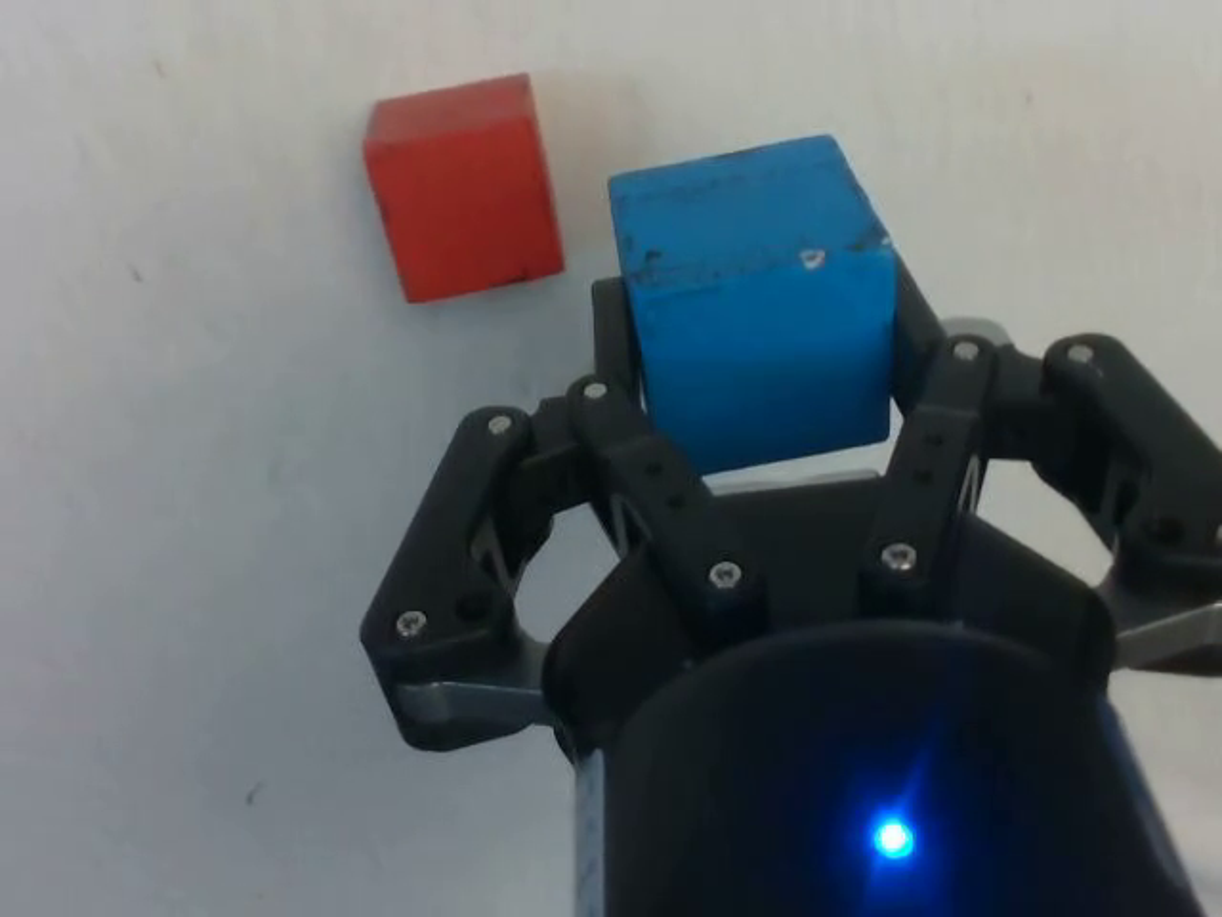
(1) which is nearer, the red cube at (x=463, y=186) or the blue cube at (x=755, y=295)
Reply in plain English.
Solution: In the depth comparison of the red cube at (x=463, y=186) and the blue cube at (x=755, y=295), the closer one is the blue cube.
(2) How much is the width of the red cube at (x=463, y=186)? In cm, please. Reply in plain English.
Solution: The true width of the red cube at (x=463, y=186) is 4.9 cm.
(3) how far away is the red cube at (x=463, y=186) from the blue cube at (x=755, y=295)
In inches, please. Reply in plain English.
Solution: Straight-line distance, the blue cube at (x=755, y=295) to the red cube at (x=463, y=186): 6.1 in.
